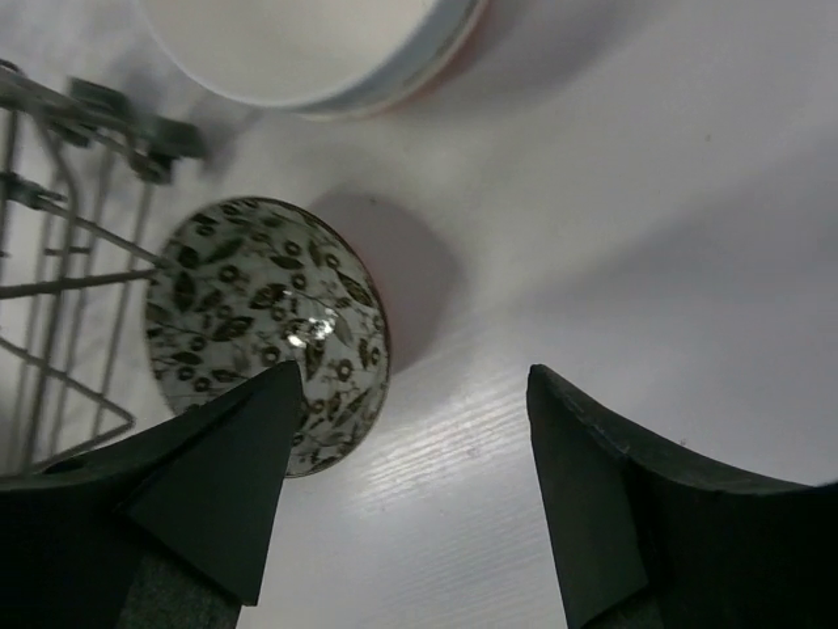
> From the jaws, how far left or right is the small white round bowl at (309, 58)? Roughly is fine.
4 centimeters left to line up with the small white round bowl at (309, 58).
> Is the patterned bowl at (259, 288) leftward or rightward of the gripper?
Left, that's it.
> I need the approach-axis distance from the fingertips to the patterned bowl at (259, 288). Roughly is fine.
I'd say 9 centimeters.
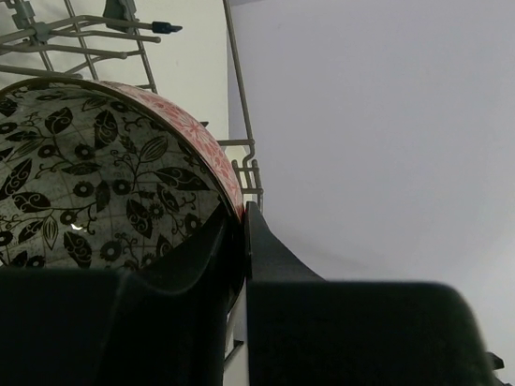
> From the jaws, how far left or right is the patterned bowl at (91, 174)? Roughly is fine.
7 centimeters left to line up with the patterned bowl at (91, 174).
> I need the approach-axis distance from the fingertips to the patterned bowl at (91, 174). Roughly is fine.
I'd say 3 centimeters.
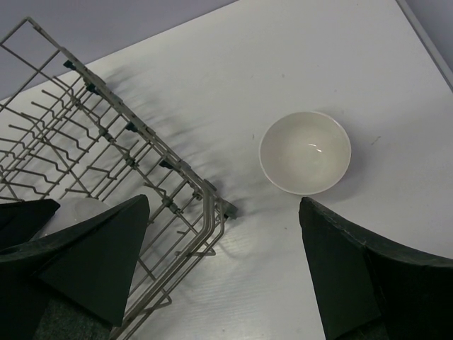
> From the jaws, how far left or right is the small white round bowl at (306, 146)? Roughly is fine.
11 centimeters right to line up with the small white round bowl at (306, 146).
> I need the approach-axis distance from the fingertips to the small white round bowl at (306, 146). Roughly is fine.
I'd say 21 centimeters.
